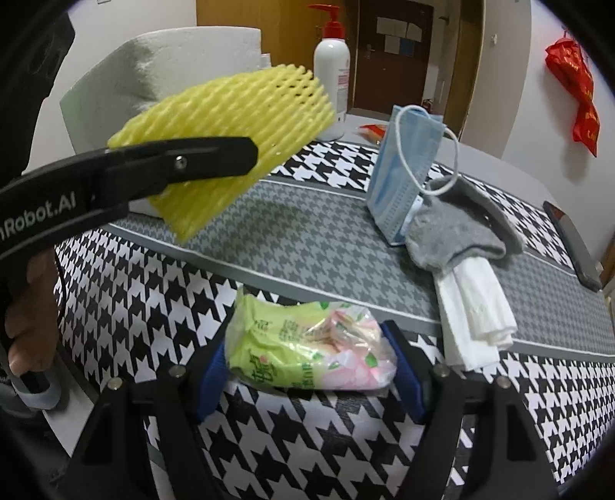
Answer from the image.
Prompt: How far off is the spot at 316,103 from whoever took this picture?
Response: The depth is 4.4 in.

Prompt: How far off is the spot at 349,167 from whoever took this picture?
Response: The depth is 9.5 in.

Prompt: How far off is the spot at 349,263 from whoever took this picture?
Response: The depth is 6.1 in.

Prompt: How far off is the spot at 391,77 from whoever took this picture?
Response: The depth is 99.1 in.

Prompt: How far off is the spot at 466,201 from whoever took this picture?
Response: The depth is 6.1 in.

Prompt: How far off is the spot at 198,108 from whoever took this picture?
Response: The depth is 3.0 in.

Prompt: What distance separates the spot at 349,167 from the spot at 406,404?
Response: Somewhere around 9.1 in.

